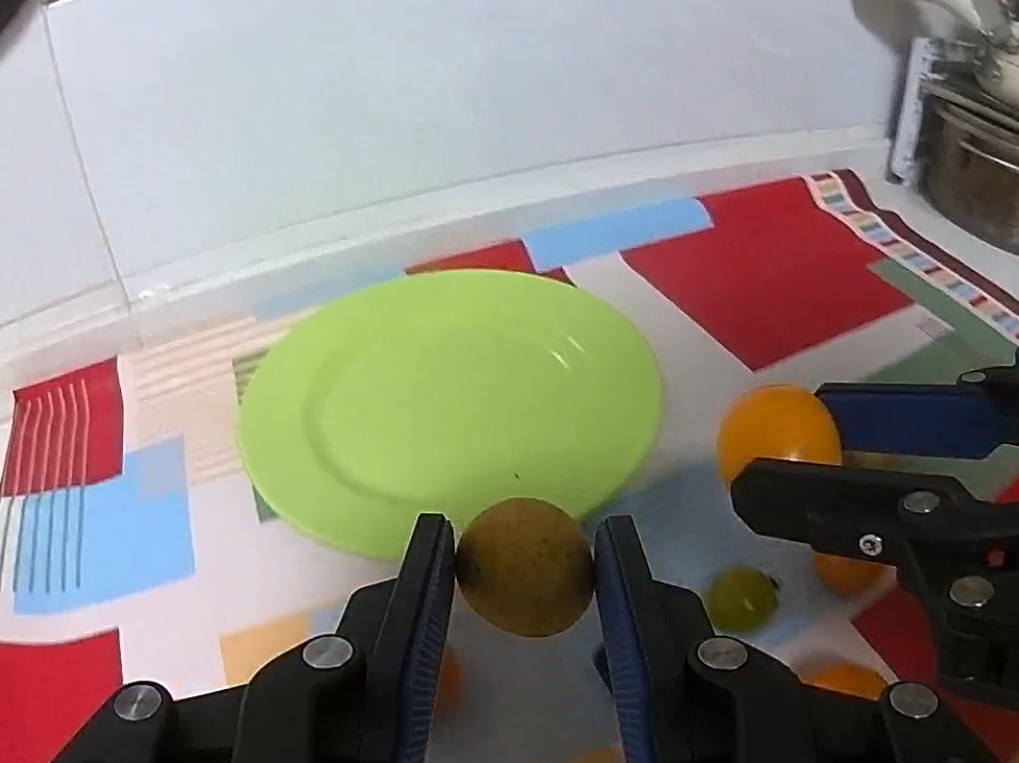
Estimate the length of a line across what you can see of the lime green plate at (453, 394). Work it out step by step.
True size ≈ 21.6 cm
Edges: (242, 455), (653, 358)
Size in the image = sqrt((653 - 242)^2 + (455 - 358)^2) = 422 px
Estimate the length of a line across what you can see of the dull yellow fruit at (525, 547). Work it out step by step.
True size ≈ 2.7 cm
Edges: (525, 498), (525, 636)
Size in the image = 636 - 498 = 138 px
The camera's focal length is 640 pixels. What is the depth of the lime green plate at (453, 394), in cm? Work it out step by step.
Distance from the camera = focal length * true size / size in the image = 640 * 21.6 / 422 = 32.8 cm
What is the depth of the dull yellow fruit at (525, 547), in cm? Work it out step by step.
Distance from the camera = focal length * true size / size in the image = 640 * 2.7 / 138 = 12.5 cm
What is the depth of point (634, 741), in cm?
7.4
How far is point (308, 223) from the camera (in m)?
0.395
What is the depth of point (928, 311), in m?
0.398
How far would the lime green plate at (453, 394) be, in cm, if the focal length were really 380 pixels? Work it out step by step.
Distance from the camera = focal length * true size / size in the image = 380 * 21.6 / 422 = 19.5 cm
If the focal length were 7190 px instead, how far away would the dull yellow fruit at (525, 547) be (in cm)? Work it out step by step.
Distance from the camera = focal length * true size / size in the image = 7190 * 2.7 / 138 = 140.7 cm
